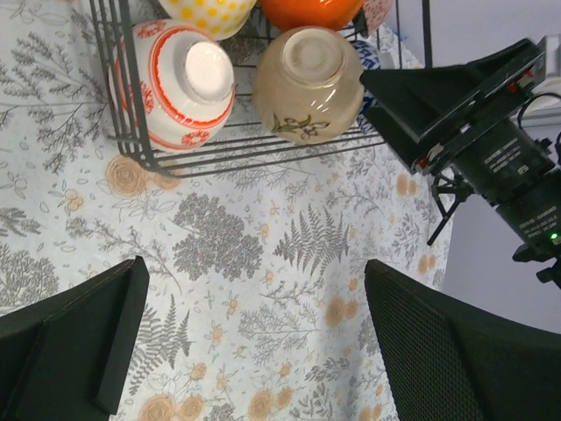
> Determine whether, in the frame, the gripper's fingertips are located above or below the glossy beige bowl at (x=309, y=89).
Below
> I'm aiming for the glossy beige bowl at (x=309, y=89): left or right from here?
Right
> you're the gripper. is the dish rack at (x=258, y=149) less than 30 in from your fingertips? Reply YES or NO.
YES
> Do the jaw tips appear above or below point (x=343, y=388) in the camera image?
Above
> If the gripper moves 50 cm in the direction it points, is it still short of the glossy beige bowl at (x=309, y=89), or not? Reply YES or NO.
NO
